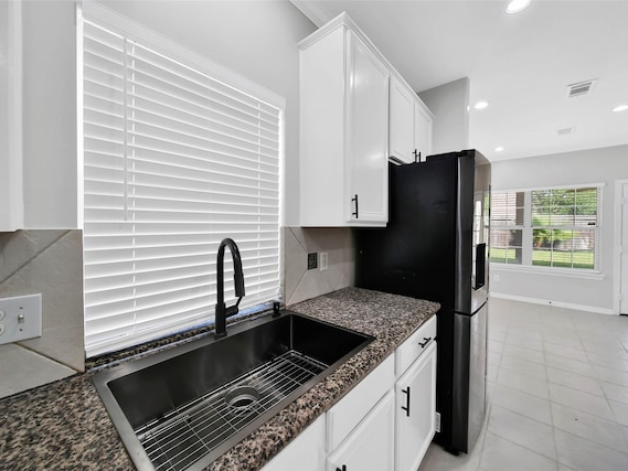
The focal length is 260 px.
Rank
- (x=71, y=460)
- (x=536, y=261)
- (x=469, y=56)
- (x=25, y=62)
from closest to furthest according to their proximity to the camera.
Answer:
(x=71, y=460)
(x=25, y=62)
(x=469, y=56)
(x=536, y=261)

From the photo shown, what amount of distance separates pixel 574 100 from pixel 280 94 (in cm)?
340

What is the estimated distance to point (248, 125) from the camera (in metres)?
1.29

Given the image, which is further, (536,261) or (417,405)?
(536,261)

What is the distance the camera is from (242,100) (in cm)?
126

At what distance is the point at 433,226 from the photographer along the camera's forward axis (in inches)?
65.0

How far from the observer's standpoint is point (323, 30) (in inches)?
56.1

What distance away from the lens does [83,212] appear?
2.65 feet

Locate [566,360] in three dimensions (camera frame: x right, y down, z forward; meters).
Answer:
(2.64, 1.31, 2.83)

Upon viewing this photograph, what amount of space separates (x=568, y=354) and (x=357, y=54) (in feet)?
12.3

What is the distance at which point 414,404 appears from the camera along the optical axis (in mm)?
1341

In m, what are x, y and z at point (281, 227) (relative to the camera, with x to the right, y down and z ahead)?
(-0.19, -0.04, 1.49)

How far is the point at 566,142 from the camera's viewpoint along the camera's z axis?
14.1 feet

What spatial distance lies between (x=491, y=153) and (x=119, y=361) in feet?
19.5

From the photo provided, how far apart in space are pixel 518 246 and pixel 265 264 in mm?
5437

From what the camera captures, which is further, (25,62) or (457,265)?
(457,265)

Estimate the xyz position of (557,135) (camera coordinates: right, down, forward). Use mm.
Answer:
(3541, -1465, 3925)

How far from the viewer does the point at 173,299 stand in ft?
3.40

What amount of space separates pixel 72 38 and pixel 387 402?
67.2 inches

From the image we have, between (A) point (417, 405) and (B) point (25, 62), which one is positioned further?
(A) point (417, 405)

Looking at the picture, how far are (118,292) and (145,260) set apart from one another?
134 millimetres

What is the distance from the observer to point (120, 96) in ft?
2.88

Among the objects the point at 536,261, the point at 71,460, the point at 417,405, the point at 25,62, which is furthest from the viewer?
the point at 536,261
